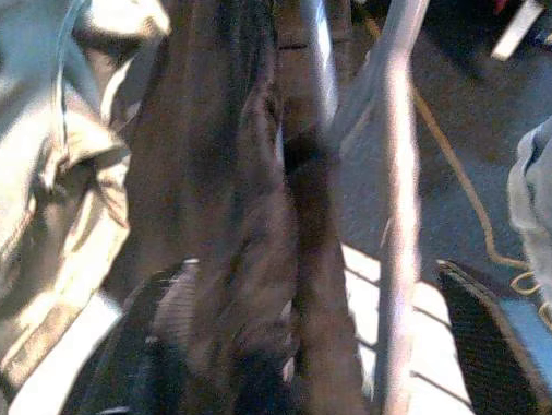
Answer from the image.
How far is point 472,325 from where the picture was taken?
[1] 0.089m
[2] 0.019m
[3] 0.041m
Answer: 1
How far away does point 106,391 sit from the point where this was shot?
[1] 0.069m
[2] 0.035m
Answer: 1
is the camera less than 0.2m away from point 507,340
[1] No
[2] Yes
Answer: 2
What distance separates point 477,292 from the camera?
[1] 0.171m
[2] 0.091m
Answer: 2
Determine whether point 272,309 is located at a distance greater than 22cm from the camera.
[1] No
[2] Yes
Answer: 1
